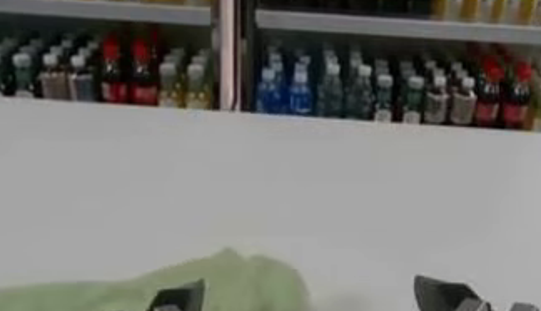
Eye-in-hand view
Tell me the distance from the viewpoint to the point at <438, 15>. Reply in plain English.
From the look of it, the point at <438, 15> is 135.1 centimetres from the camera.
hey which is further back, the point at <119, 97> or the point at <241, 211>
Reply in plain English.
Comparing how far the point at <119, 97> and the point at <241, 211> are from the camera, the farther is the point at <119, 97>.
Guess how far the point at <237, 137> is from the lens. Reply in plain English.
The distance between the camera and the point at <237, 137> comes out to 54.8 centimetres.
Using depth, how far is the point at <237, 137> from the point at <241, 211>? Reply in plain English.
Measured in 3D, the distance from the point at <237, 137> to the point at <241, 211> is 13.2 centimetres.
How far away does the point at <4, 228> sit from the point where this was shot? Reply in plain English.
The point at <4, 228> appears at a camera distance of 40.2 centimetres.
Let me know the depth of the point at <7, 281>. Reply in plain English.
The point at <7, 281> has a depth from the camera of 35.1 centimetres.
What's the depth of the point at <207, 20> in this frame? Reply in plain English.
The range from the camera to the point at <207, 20> is 136.0 centimetres.
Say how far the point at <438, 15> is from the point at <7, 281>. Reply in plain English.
The estimated distance from the point at <7, 281> to the point at <438, 15> is 122.5 centimetres.
